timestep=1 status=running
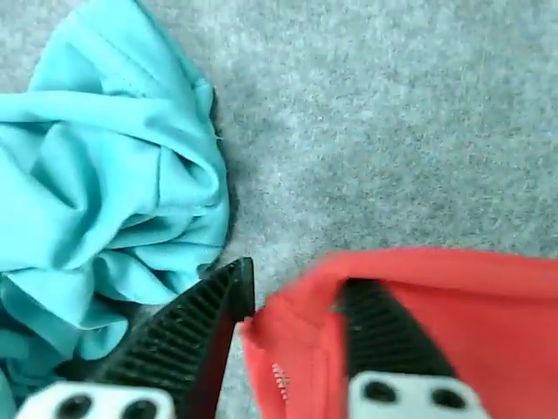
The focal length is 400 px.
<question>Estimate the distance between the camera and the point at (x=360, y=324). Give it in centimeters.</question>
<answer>~9.8 centimetres</answer>
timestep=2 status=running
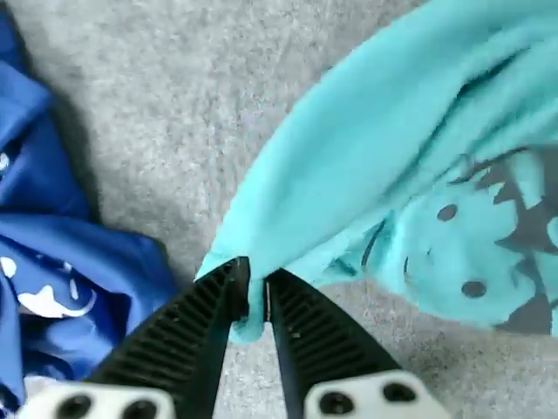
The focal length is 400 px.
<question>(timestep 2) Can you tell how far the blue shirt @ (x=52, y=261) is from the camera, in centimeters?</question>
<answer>~20.2 centimetres</answer>
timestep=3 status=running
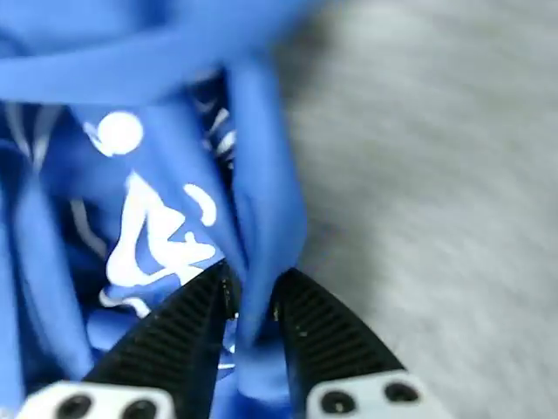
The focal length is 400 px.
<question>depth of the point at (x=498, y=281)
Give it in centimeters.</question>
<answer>~17.2 centimetres</answer>
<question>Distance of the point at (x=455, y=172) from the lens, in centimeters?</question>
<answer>~14.6 centimetres</answer>
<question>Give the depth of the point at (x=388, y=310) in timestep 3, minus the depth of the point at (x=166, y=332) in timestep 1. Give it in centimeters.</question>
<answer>8.3 centimetres</answer>
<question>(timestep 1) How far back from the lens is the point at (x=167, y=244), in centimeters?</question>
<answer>~16.6 centimetres</answer>
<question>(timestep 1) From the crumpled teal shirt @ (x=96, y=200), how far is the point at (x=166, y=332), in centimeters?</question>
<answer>~6.6 centimetres</answer>
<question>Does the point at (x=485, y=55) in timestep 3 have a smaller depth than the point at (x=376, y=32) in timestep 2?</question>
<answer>yes</answer>
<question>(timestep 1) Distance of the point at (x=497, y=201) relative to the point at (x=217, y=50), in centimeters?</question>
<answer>~13.3 centimetres</answer>
